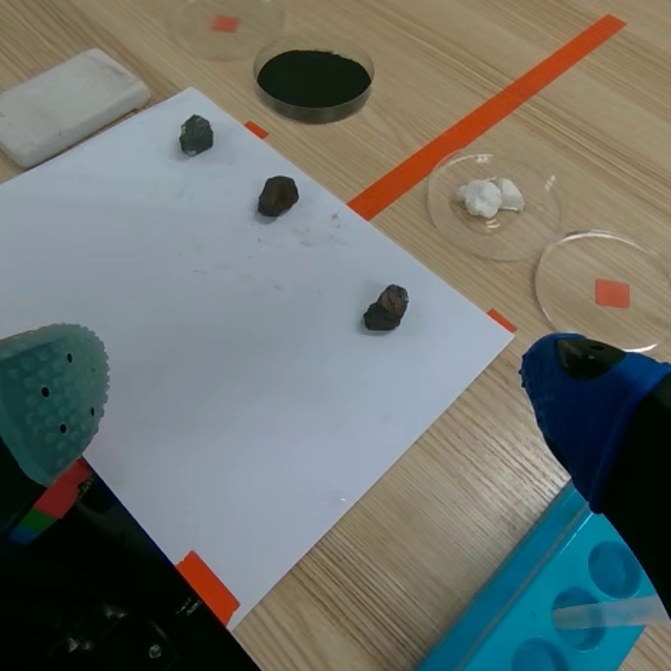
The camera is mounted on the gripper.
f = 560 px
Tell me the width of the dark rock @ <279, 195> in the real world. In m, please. 0.024 m
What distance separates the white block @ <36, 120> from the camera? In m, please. 0.365 m
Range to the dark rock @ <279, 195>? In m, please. 0.344 m
